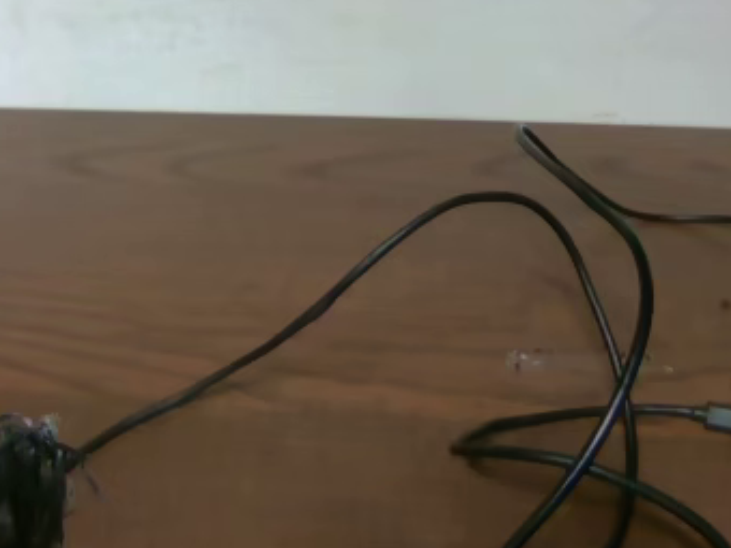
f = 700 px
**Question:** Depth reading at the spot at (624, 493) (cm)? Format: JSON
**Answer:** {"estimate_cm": 28.4}

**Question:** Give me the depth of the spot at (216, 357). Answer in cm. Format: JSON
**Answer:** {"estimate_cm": 36.4}

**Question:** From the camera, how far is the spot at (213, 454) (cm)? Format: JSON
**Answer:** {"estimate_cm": 31.2}

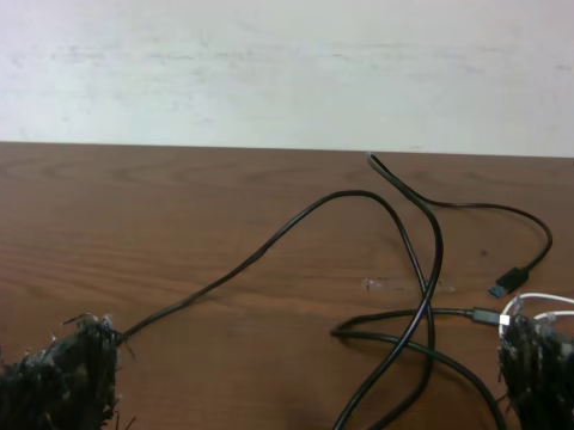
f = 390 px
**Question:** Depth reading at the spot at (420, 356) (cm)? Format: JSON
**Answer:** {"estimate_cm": 28.2}

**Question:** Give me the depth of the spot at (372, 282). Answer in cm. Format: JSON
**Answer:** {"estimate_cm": 35.2}

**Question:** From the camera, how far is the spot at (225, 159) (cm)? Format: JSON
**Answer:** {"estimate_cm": 59.0}

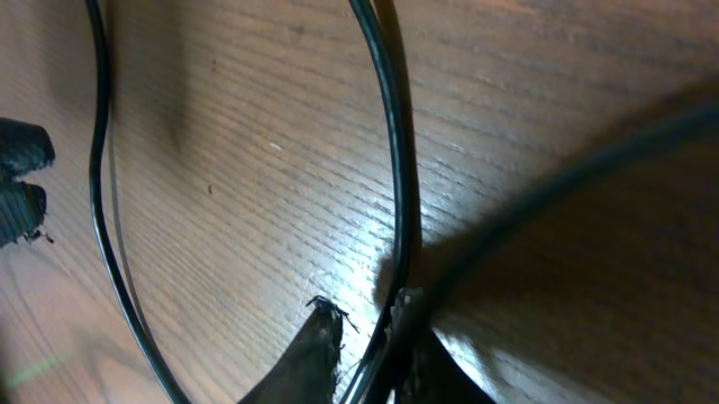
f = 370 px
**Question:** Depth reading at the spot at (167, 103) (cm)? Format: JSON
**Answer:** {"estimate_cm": 14.1}

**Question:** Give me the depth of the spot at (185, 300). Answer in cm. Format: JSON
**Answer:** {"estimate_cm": 15.5}

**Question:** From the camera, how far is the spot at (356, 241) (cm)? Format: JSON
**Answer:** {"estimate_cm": 10.8}

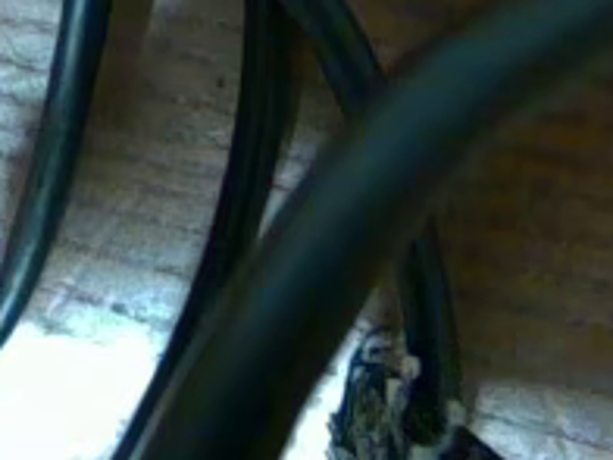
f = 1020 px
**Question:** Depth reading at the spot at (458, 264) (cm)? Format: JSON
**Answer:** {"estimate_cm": 10.5}

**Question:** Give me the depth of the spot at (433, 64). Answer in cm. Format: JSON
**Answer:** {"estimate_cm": 9.4}

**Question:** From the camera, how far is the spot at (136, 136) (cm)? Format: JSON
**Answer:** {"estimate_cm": 10.5}

